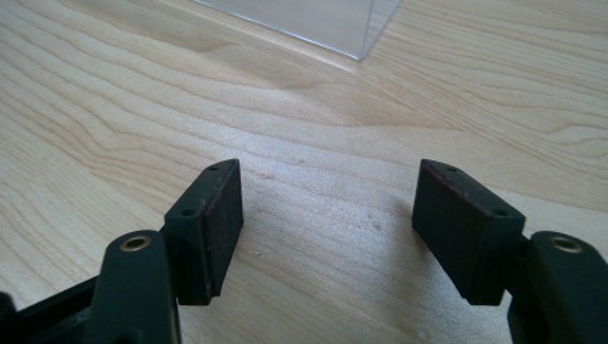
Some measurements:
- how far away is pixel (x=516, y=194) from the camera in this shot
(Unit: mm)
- Depth: 117 mm.
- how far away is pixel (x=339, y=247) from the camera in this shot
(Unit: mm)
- Depth: 108 mm.
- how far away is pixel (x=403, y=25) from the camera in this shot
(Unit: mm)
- Depth: 161 mm.
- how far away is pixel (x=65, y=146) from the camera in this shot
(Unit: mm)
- Depth: 126 mm.
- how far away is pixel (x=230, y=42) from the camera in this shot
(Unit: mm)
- Depth: 155 mm.
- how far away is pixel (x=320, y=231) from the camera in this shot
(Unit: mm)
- Depth: 110 mm.
